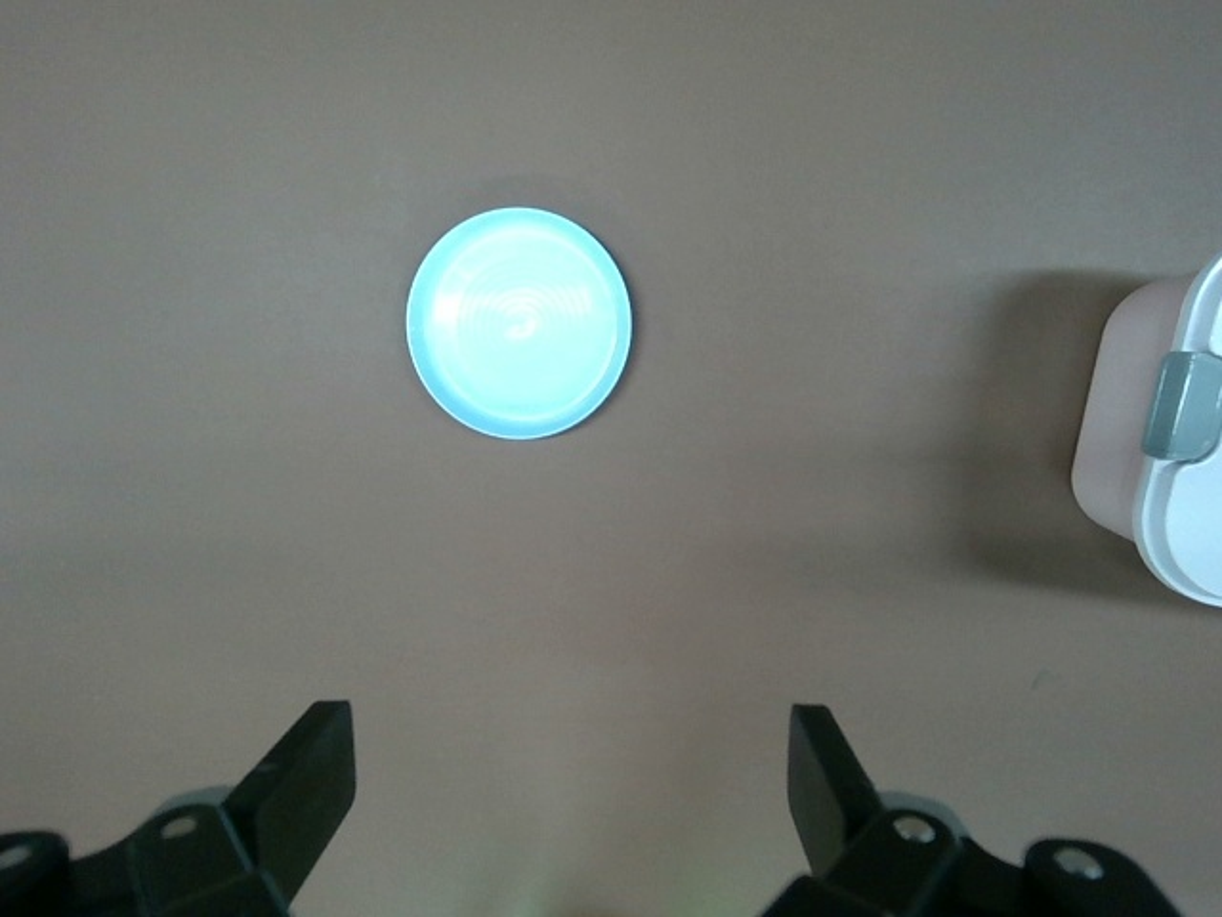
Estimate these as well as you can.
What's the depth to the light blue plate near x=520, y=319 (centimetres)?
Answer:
61.0 cm
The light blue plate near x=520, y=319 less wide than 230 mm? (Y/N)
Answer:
Y
